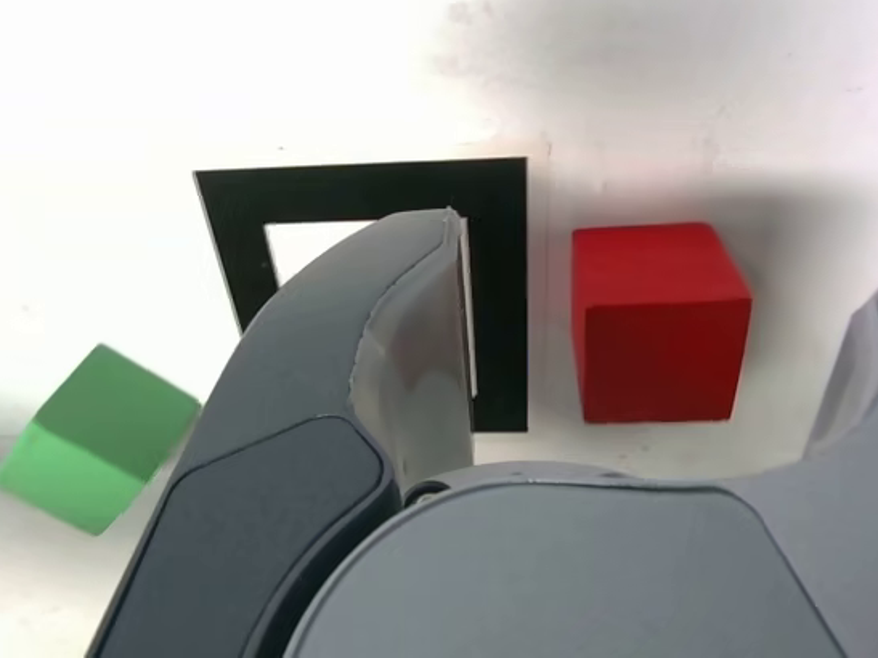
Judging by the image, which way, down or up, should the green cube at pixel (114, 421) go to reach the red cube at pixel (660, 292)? up
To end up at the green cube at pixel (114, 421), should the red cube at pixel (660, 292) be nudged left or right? left
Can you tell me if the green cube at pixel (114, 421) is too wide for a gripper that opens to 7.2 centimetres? no
